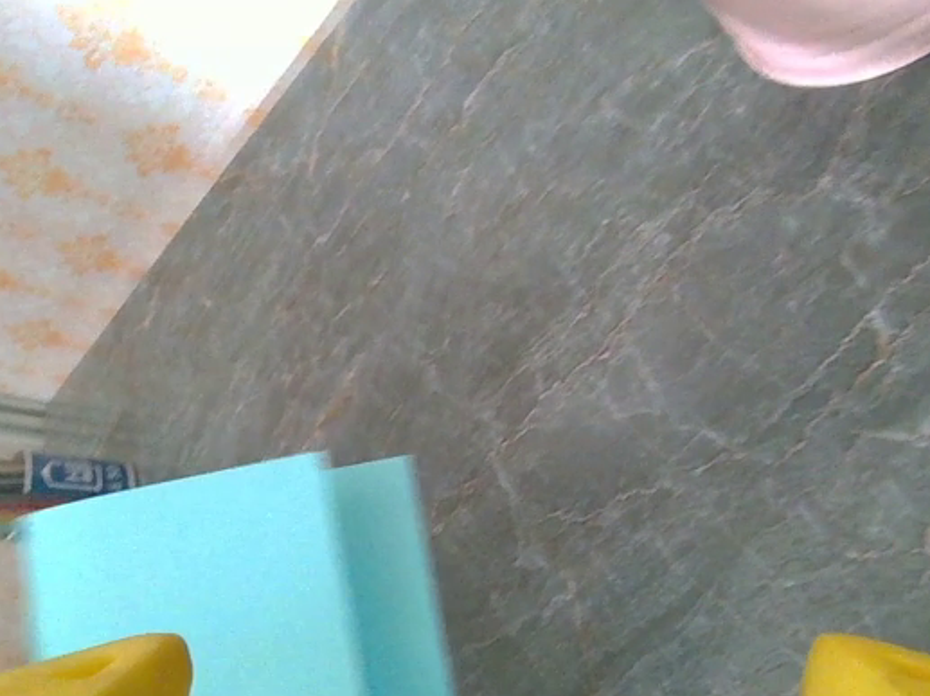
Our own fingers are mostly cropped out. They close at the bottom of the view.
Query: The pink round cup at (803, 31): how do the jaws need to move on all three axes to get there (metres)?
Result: right: 0.082 metres; up: 0.081 metres; forward: 0.143 metres
